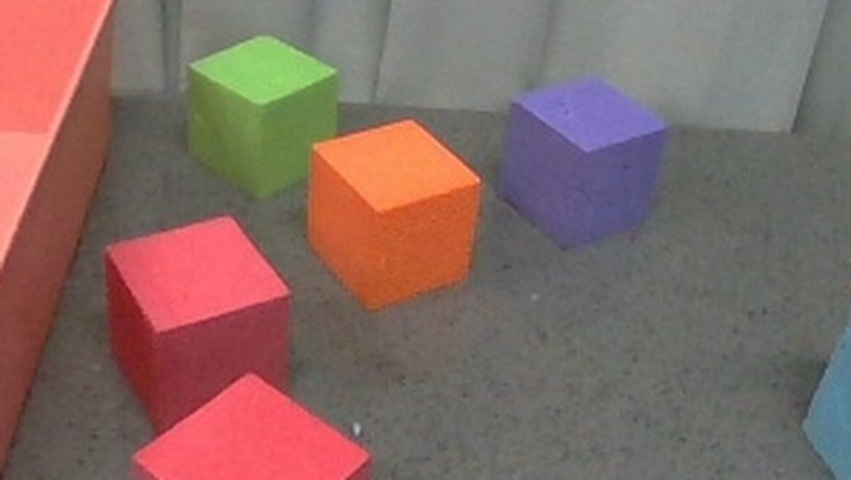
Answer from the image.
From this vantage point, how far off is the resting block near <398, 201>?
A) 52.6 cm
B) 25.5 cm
A
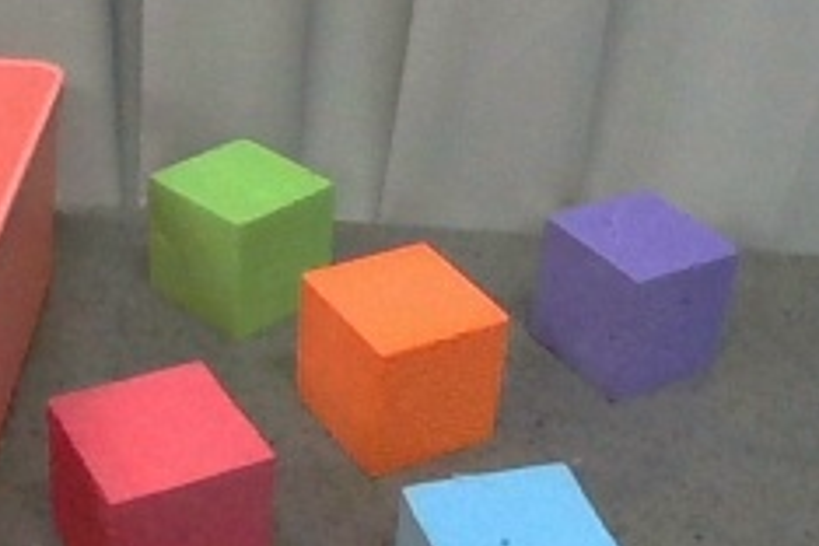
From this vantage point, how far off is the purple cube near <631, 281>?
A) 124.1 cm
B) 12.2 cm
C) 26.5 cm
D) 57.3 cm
D
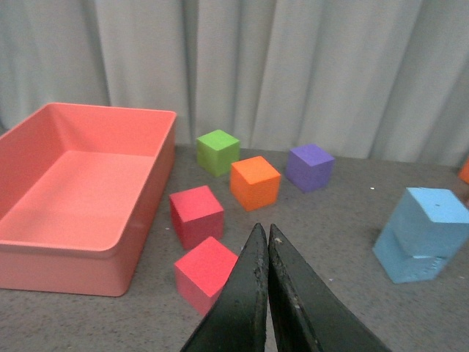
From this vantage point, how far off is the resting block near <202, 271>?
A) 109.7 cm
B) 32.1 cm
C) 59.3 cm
B
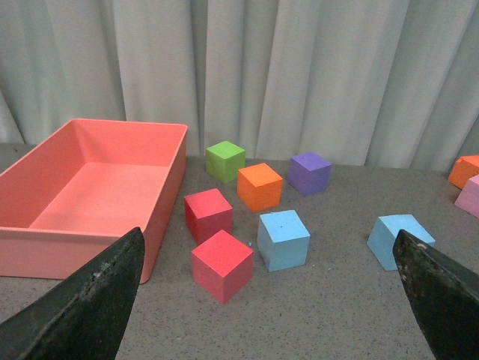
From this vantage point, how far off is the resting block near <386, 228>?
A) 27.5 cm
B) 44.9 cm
B
